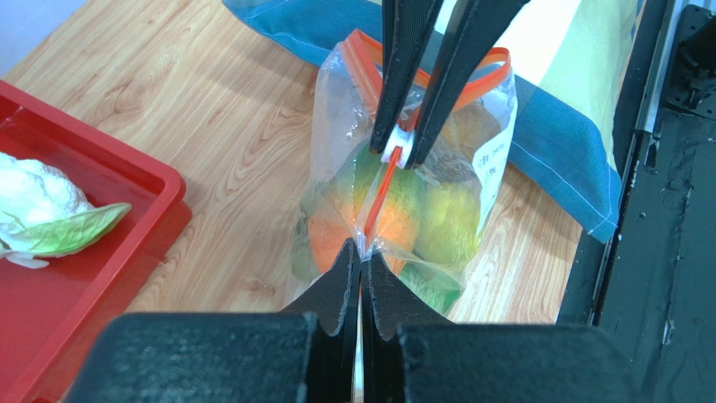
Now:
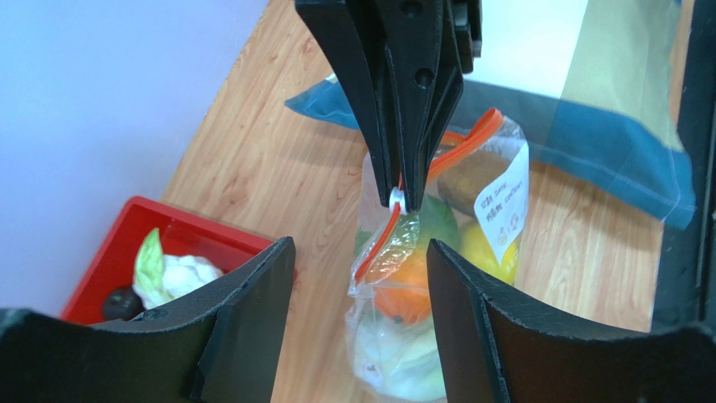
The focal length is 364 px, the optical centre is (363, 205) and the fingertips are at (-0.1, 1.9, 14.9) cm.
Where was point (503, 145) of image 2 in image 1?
[491, 105]
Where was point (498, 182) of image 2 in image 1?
[496, 141]
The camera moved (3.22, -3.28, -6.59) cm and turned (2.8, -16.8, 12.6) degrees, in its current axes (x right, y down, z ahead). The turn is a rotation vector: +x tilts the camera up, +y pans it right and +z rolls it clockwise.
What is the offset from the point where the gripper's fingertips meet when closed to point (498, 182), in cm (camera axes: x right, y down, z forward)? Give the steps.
In image 1: (496, 141)
Lens distortion: small
With the camera's turn undone = (496, 141) rotated by (-2.8, 16.8, -12.6) degrees = (613, 106)
Parallax in x = 613 - 498 = 115 px
Pixels from centre = 613 - 363 = 250 px
Depth = (focal length * move right - pixels from centre * move ahead) / parallax = (364 * 3.22 - 250 * (-6.59)) / 115 = (1172.08 - (-1647.5)) / 115 = 2819.58 / 115 = 24.5 cm
Right of the camera = (x - centre x) * depth / focal length = (498 - 363) * 24.5 / 364 = 9.1 cm
Down from the camera = (y - centre y) * depth / focal length = (182 - 205) * 24.5 / 364 = -1.5 cm
From the fingertips = (right, down, depth) - fingertips = (9.1, -1.5, 24.5) - (-0.1, 1.9, 14.9) = (9.2, -3.4, 9.6) cm
Between the fingers? no
